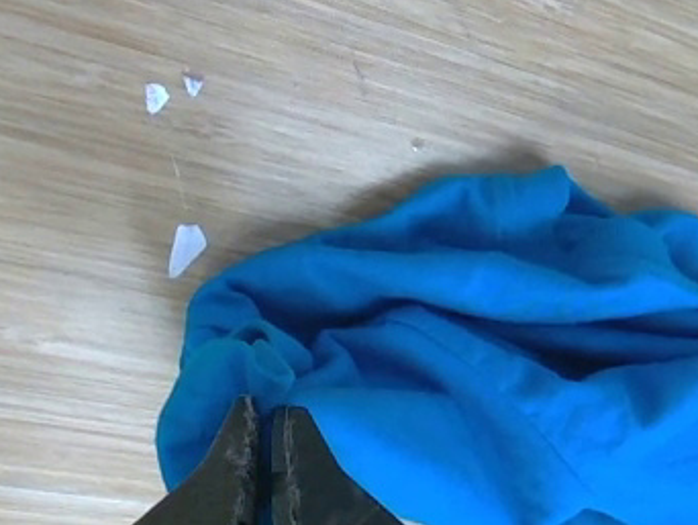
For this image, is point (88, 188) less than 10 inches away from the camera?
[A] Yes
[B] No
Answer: [A]
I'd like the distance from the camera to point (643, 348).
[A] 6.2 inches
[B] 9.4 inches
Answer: [B]
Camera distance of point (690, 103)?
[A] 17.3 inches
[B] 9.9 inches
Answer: [B]
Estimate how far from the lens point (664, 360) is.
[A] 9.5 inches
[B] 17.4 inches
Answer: [A]
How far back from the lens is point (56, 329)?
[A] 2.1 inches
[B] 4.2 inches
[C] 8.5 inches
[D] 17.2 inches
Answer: [C]
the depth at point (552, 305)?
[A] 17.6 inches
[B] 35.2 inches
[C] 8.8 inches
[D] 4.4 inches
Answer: [C]
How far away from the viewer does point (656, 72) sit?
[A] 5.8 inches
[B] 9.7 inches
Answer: [B]
